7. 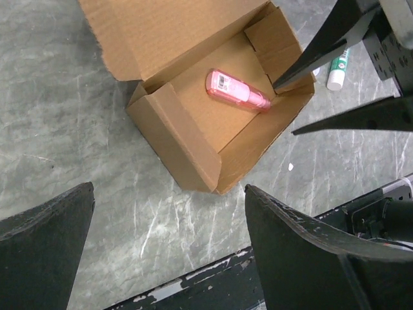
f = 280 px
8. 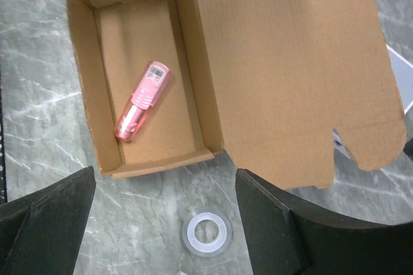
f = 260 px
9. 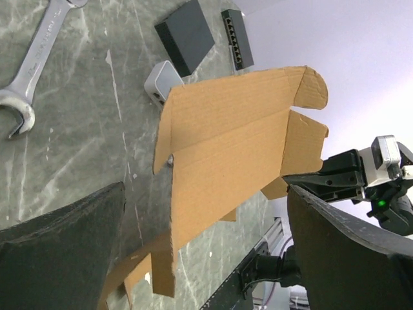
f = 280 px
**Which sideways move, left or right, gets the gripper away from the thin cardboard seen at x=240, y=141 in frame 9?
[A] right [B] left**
B

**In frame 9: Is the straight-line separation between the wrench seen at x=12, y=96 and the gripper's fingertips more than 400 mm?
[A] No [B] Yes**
A

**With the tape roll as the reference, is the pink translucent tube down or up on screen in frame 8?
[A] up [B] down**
A

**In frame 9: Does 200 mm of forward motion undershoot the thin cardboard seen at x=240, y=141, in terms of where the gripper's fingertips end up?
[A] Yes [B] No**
B

